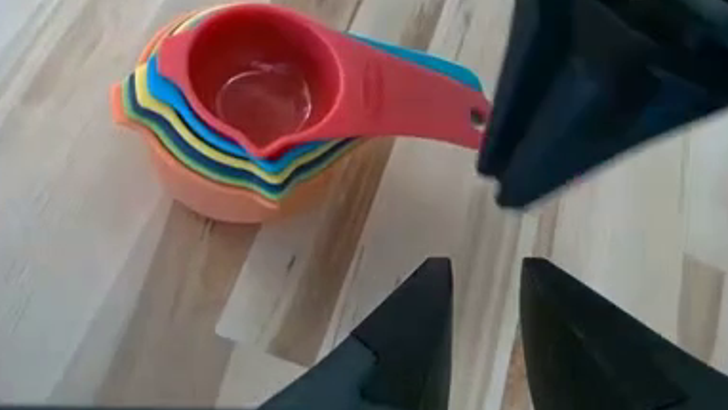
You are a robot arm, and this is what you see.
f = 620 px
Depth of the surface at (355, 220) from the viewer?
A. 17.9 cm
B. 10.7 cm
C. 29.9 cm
C.
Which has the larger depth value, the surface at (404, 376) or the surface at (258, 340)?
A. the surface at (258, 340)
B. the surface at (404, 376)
A.
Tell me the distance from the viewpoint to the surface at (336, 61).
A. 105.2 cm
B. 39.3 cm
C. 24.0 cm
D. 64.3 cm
C.
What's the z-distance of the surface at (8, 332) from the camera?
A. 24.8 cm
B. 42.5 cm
A.
